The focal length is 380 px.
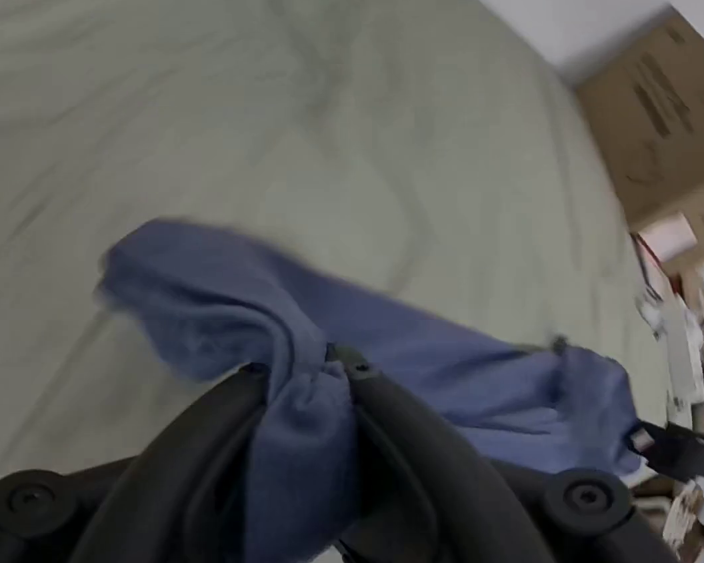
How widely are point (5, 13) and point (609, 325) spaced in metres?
0.857

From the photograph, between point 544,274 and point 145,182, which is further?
point 544,274

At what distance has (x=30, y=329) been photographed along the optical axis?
15.2cm

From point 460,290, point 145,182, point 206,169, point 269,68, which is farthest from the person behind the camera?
point 460,290

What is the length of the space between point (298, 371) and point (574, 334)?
19.14 inches

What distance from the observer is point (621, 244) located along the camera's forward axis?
0.742m

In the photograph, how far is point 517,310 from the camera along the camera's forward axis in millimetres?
398

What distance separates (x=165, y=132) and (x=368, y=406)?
23.1cm

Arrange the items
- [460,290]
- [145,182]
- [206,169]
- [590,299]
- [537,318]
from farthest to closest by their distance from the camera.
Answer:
1. [590,299]
2. [537,318]
3. [460,290]
4. [206,169]
5. [145,182]

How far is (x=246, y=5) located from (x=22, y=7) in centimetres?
22.3

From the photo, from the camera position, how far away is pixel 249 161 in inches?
10.16

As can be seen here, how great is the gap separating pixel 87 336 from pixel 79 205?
3.07 inches

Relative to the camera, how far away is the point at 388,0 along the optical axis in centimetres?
47.8

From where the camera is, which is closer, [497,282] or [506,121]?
[497,282]

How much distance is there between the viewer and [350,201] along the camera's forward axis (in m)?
0.304

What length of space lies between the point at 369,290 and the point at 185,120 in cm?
18.6

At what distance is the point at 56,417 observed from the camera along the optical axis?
0.494 ft

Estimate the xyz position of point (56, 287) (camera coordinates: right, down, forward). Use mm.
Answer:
(-158, 12, 166)

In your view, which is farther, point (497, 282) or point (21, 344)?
point (497, 282)

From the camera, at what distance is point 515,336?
382 mm

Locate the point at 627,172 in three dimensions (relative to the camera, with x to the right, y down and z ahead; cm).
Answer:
(78.4, -25.1, 86.4)

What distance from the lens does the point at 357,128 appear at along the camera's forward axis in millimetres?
334

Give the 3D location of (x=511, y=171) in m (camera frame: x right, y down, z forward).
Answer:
(0.228, -0.145, 0.493)
